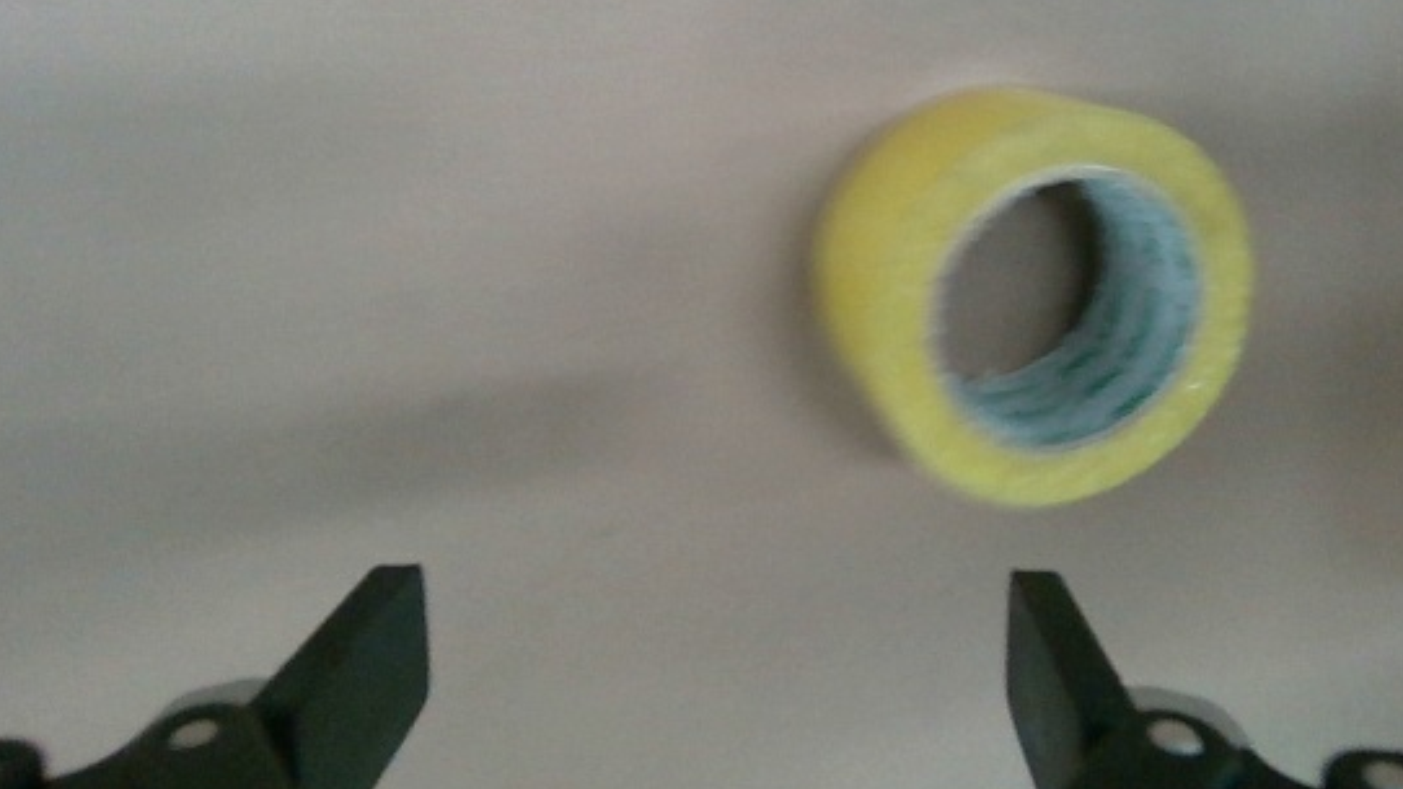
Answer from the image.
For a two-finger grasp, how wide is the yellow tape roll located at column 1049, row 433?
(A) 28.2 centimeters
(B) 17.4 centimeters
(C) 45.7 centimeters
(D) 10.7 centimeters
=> D
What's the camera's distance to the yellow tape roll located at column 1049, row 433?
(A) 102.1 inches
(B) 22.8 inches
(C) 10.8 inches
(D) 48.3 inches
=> C
